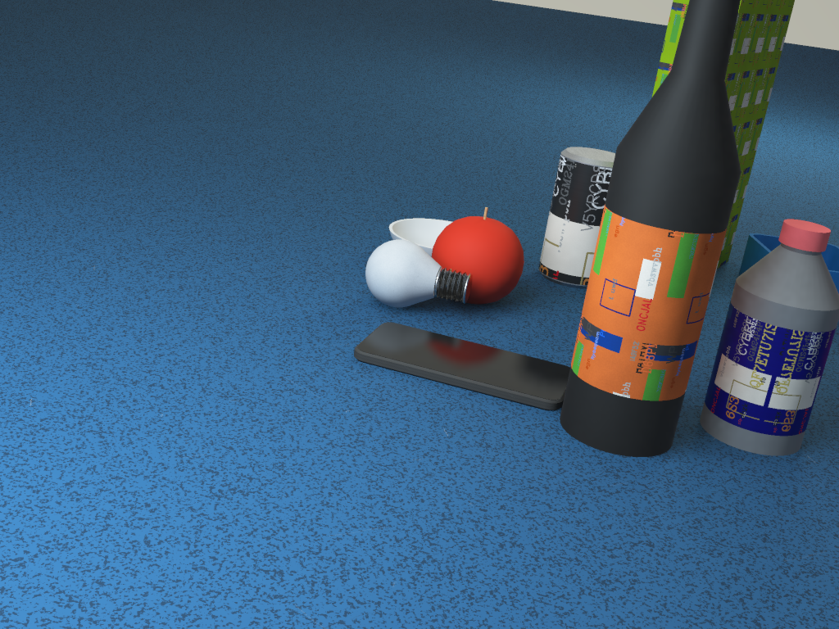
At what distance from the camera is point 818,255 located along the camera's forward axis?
2.294 feet

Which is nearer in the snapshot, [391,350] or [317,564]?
[317,564]

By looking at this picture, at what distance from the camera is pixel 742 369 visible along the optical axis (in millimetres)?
712

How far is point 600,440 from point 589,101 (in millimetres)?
1674

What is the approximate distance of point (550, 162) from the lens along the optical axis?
1573 mm

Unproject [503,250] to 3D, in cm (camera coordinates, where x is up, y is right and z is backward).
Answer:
(5.3, 6.9, -88.9)

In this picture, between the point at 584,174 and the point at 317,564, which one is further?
the point at 584,174

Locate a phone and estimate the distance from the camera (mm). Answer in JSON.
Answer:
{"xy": [465, 365], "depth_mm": 770}

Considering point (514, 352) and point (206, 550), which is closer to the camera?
point (206, 550)

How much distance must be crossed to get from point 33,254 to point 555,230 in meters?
0.460

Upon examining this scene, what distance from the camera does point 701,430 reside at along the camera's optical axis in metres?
0.744

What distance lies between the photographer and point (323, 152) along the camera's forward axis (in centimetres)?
140.9

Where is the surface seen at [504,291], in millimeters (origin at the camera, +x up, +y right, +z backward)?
(20, 71, -903)

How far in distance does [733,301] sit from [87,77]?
1248 mm

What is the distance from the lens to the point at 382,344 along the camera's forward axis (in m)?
0.785

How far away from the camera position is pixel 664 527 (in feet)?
2.000

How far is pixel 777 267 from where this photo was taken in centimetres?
69.9

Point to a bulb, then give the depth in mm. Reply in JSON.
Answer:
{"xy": [412, 276], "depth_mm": 859}

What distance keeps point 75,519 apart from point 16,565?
0.045 metres
